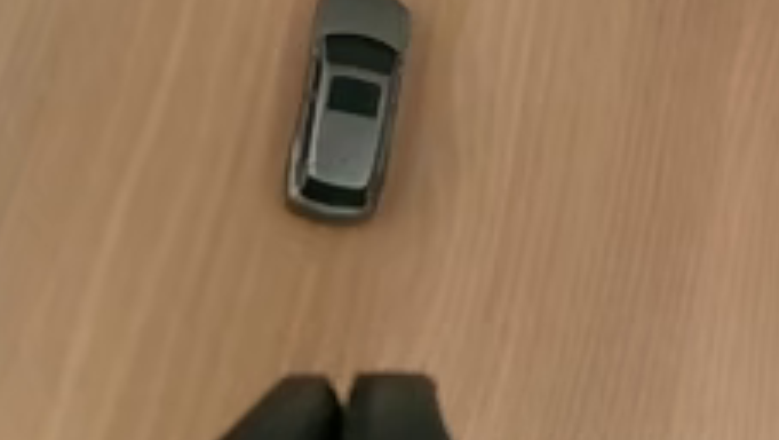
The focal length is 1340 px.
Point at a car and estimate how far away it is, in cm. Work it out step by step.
Pixel: (362, 29)
Edges: (307, 96), (395, 111)
Apparent span = √((395 − 307)² + (111 − 96)²) = 89 px
Real span ≈ 2.4 cm
Distance = focal length × real span ÷ apparent span = 1340 × 2.4 ÷ 89 = 36.1 cm
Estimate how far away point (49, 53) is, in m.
0.364
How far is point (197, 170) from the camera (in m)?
0.363
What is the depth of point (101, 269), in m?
0.350
